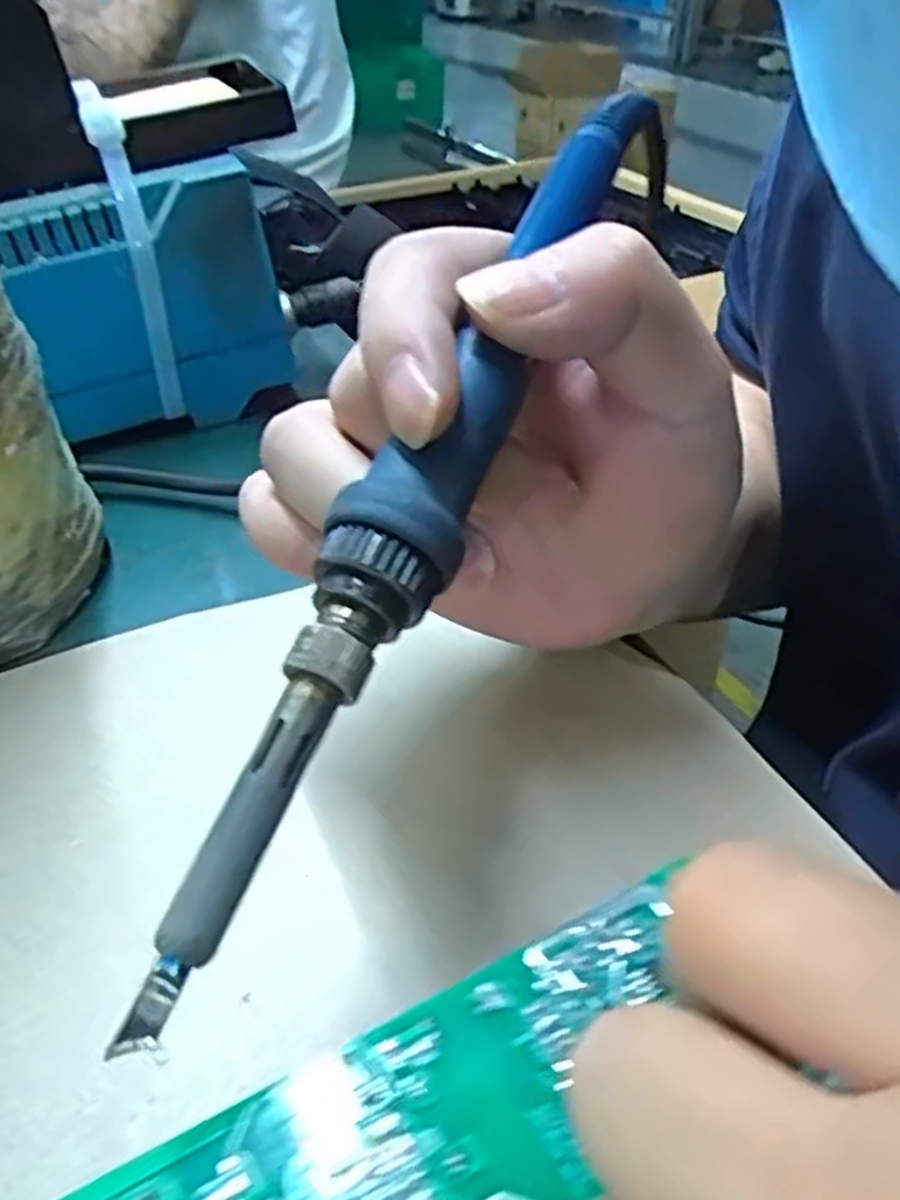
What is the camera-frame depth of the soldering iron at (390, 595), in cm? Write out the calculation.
Edge pixels: (639, 91), (110, 1057)
True size parallel to the image plane ≈ 18.8 cm
Size in pixels = √((639 − 110)² + (1057 − 91)²) = 1101 px
Focal length ≈ 910 px
Depth = focal length × true size ÷ size in pixels = 910 × 18.8 ÷ 1101 = 15.5 cm
